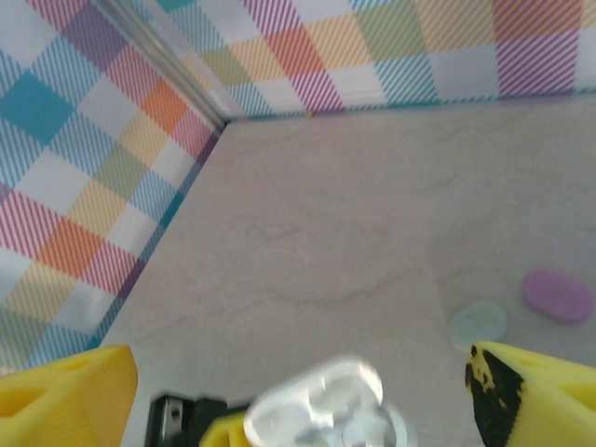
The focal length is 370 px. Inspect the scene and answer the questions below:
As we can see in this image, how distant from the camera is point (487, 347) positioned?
84 millimetres

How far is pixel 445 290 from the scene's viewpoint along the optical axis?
16.68 inches

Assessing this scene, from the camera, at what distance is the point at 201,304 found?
603 millimetres

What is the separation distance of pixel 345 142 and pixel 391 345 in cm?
35.2

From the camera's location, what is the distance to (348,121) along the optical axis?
65.6cm

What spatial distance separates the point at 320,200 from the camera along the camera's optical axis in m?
0.593

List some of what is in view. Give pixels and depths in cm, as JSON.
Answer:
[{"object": "mint case", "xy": [478, 324], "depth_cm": 36.6}, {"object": "purple case", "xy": [557, 296], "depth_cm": 34.6}, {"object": "grey tabletop", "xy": [354, 214], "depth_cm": 54.5}]

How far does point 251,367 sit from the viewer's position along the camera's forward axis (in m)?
0.497

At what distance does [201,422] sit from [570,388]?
158 mm

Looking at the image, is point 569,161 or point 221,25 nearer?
point 569,161

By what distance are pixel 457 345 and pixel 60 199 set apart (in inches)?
26.31

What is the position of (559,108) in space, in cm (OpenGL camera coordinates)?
(34.4, 15.1, -47.0)

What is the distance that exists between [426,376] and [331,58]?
49.6cm

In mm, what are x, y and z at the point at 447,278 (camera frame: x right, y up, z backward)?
(181, -64, -430)

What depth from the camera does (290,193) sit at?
0.635 m

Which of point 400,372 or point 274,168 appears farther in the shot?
point 274,168

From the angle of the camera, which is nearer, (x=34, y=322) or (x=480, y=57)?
(x=480, y=57)

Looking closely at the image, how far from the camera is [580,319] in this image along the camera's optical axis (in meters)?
0.334
